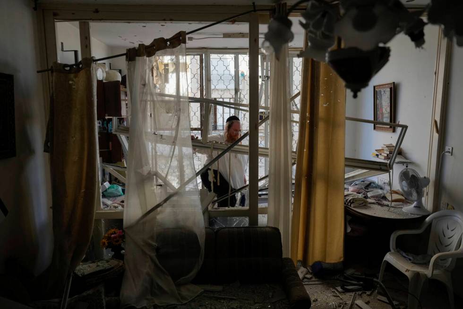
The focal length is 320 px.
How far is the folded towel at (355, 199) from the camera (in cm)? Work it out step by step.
Opposite edges: (344, 198), (368, 202)
Physical size ~ 22.6 cm
Size in the image = sqrt((368 - 344)**2 + (202 - 198)**2) = 24 px
Depth = focal length * physical size / size in the image = 320 * 22.6 / 24 = 301.3 cm
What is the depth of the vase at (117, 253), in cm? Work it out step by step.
Opposite edges: (120, 244), (120, 260)
Physical size ~ 12.3 cm
Size in the image = 260 - 244 = 16 px
Depth = focal length * physical size / size in the image = 320 * 12.3 / 16 = 246.0 cm
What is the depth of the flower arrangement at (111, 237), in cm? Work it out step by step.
Opposite edges: (102, 238), (124, 238)
Physical size ~ 16.8 cm
Size in the image = 124 - 102 = 22 px
Depth = focal length * physical size / size in the image = 320 * 16.8 / 22 = 244.4 cm
